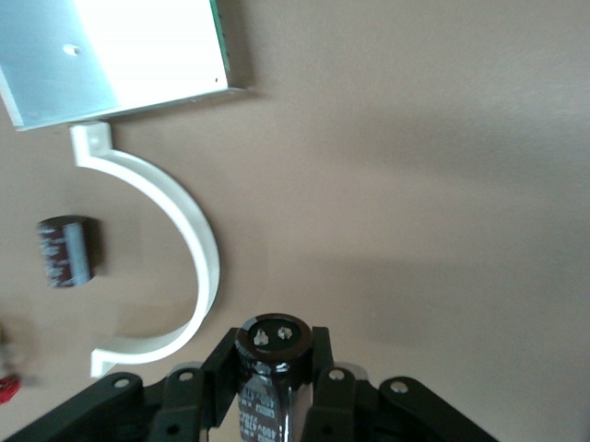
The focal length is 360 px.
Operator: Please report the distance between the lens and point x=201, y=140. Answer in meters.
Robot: 0.234 meters
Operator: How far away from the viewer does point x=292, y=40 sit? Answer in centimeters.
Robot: 20.7 centimeters
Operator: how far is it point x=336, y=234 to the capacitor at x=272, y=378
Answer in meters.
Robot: 0.131 meters
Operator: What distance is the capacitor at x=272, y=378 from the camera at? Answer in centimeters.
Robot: 12.9 centimeters
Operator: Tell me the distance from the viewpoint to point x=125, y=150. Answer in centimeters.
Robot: 24.2 centimeters
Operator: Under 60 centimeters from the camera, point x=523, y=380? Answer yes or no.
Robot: yes
